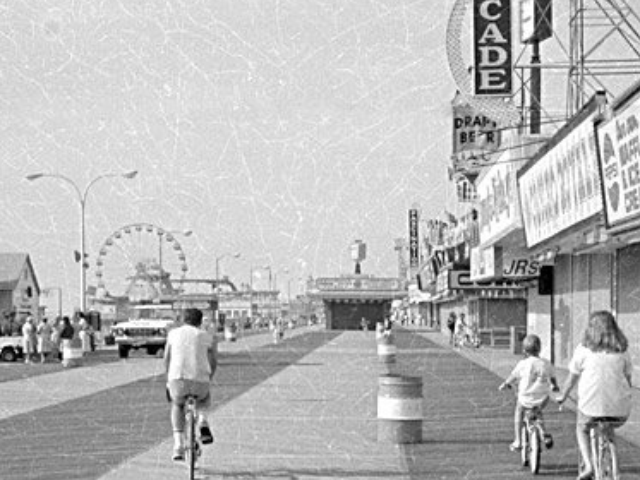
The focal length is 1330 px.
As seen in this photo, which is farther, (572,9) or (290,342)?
(290,342)

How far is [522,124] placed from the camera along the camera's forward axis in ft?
107

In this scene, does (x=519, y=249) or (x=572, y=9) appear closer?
(x=572, y=9)

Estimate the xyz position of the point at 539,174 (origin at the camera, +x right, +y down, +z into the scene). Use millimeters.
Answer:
(4564, -1360, 27963)

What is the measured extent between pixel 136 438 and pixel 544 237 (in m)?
14.1

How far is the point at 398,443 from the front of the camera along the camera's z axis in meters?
15.7

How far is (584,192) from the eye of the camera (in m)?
23.1

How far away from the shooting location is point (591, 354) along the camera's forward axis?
1020 centimetres

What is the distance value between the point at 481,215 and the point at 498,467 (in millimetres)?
28606

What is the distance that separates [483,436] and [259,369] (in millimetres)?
19429

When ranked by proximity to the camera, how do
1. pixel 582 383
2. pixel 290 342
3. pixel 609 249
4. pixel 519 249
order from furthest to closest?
pixel 290 342
pixel 519 249
pixel 609 249
pixel 582 383

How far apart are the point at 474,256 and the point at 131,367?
1325 centimetres

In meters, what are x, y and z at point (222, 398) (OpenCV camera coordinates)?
(-1.77, 2.87, 23.86)

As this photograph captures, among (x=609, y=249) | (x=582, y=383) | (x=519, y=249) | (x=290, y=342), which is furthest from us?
(x=290, y=342)

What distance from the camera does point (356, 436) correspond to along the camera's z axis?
54.7ft

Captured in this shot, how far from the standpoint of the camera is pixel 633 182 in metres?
19.5

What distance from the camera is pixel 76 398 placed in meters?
24.4

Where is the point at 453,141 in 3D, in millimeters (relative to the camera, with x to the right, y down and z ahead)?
(6646, -4877, 66858)

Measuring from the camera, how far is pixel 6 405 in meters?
22.6

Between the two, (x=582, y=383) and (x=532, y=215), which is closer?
(x=582, y=383)

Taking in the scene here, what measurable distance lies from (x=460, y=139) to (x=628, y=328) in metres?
40.7

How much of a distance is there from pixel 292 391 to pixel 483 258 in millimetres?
17691

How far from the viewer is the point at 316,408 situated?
2136 centimetres
